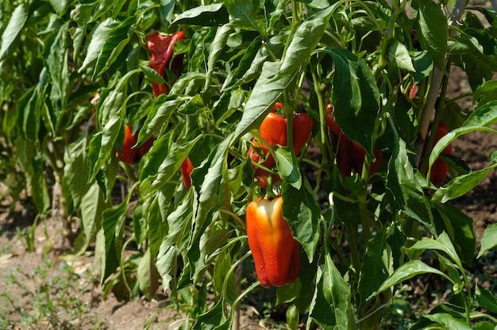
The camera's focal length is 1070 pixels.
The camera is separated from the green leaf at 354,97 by 1.3 meters.
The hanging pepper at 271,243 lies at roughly 1.4 meters from the camera.
